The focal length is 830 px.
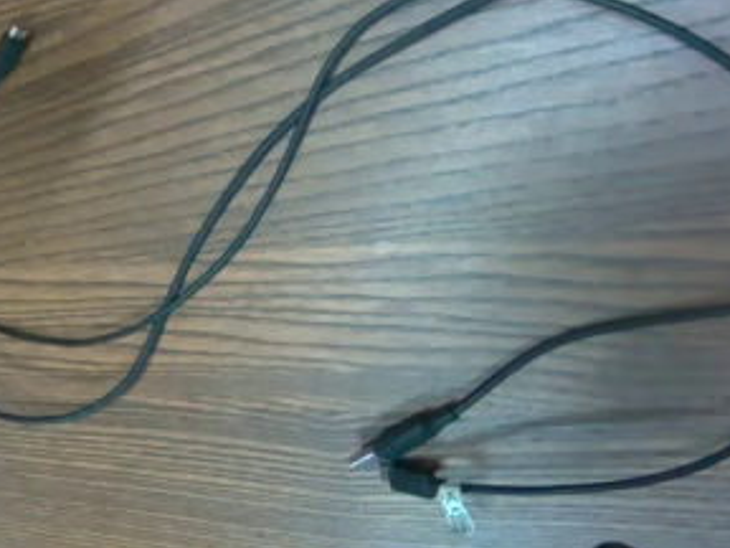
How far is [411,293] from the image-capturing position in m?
0.351

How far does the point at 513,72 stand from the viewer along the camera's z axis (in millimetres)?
327

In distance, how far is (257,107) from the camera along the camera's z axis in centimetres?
35.4

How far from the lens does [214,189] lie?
0.366 metres

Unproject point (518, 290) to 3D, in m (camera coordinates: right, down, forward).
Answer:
(0.057, 0.006, 0.340)

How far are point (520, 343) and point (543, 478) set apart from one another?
0.182 ft

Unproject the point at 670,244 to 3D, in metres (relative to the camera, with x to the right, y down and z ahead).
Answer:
(0.105, -0.010, 0.324)

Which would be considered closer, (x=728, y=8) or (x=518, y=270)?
(x=728, y=8)

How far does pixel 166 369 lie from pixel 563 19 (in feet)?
0.741

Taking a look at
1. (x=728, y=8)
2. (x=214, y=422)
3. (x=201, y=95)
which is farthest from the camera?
(x=214, y=422)

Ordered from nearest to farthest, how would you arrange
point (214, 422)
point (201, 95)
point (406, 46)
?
point (406, 46) → point (201, 95) → point (214, 422)

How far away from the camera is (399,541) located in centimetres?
37.2

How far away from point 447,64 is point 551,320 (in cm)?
10.6

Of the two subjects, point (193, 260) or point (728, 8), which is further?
point (193, 260)

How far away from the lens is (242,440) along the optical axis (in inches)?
15.14

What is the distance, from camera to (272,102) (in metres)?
0.352

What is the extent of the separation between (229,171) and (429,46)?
98mm

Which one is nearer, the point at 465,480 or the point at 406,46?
the point at 406,46

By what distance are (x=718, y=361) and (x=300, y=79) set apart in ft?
0.620

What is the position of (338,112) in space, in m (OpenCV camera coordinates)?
(-0.012, -0.066, 0.346)

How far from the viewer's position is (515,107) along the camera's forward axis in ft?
1.078

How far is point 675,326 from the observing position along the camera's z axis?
0.328 metres

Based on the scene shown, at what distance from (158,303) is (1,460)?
5.66 inches
